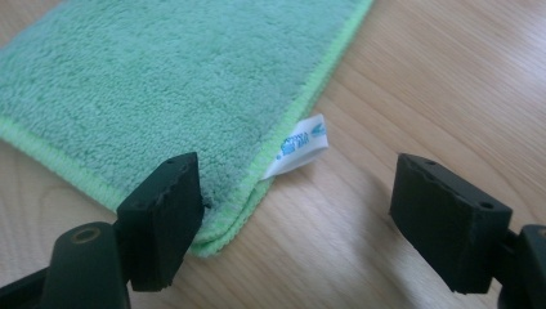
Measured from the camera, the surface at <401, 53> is 5.4 in away.
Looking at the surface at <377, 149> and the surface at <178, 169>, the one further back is the surface at <377, 149>.
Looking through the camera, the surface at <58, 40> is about 4.7 in away.
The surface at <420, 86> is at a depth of 5.1 in.
